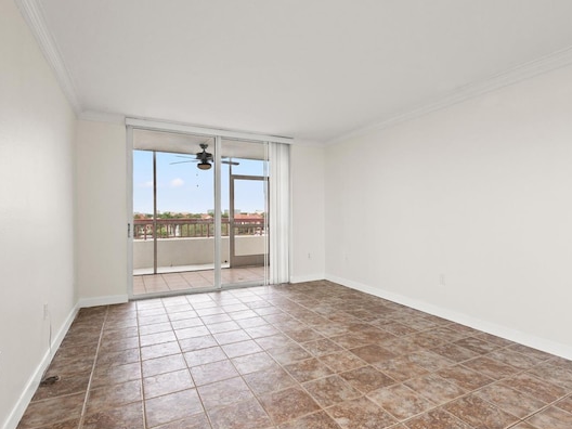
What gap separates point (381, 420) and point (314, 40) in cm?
260

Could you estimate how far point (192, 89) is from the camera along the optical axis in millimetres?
3528

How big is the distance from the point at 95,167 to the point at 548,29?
4897mm

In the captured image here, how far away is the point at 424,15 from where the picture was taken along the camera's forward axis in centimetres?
214

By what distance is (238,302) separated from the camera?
14.6ft

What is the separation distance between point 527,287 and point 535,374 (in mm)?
798

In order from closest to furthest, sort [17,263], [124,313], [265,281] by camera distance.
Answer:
1. [17,263]
2. [124,313]
3. [265,281]

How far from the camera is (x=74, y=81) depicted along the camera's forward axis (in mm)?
3398

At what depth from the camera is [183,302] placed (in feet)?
14.8

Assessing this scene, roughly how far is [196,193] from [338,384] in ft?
14.6

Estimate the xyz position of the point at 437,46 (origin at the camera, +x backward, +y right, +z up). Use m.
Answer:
(-2.52, 1.19, 1.33)

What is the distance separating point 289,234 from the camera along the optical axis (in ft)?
18.5

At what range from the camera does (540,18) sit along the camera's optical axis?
83.2 inches

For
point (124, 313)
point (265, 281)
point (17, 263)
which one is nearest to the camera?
point (17, 263)

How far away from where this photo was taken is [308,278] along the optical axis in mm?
5771

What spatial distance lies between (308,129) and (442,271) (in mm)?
2818

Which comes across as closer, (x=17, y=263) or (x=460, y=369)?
(x=17, y=263)

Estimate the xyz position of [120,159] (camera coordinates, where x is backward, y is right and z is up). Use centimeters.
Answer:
(-457, -219, 73)

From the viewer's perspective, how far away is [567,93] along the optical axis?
8.38 feet

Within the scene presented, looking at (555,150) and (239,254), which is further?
(239,254)

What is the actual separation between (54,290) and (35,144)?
4.26 ft

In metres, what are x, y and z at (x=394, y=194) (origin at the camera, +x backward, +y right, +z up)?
(-4.38, 1.48, 0.27)
